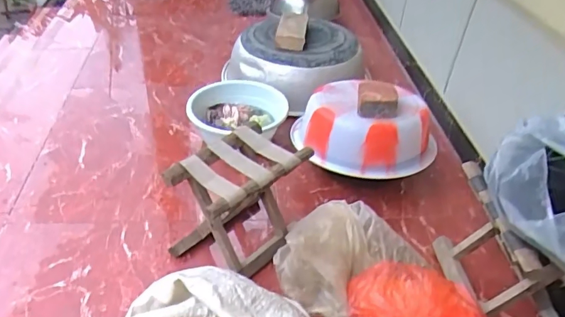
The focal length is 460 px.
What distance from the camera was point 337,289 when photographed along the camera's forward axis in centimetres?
108.3

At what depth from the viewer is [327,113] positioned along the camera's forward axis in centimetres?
132.1

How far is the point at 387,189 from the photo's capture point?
146.8 cm

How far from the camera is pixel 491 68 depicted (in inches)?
68.01

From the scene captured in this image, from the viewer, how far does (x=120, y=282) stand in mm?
1108

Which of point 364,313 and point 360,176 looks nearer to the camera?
point 364,313

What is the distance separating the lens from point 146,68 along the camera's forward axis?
2.00 meters

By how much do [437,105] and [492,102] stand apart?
0.18m

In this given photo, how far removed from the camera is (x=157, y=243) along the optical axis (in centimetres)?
123.2

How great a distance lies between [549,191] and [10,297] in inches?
47.05

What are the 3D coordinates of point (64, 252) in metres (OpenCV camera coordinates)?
(-0.576, 0.247, 1.155)

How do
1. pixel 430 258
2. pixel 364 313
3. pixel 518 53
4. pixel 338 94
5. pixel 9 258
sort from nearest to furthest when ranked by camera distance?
pixel 364 313, pixel 9 258, pixel 430 258, pixel 338 94, pixel 518 53

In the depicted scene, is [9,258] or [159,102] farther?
[159,102]

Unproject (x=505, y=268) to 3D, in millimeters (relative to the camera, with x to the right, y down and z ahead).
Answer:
(588, 294, 1270)

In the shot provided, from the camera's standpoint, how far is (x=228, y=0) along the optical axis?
2591mm

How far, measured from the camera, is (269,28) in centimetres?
190.2

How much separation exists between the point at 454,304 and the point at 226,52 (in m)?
1.53

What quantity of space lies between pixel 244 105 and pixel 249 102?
0.03 m

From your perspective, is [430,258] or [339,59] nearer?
[430,258]

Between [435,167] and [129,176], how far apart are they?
0.96 m

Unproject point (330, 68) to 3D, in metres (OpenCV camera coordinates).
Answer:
(0.177, -0.339, 1.803)

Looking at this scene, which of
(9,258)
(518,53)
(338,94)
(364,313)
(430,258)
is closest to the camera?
(364,313)

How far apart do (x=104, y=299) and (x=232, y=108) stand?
0.80 meters
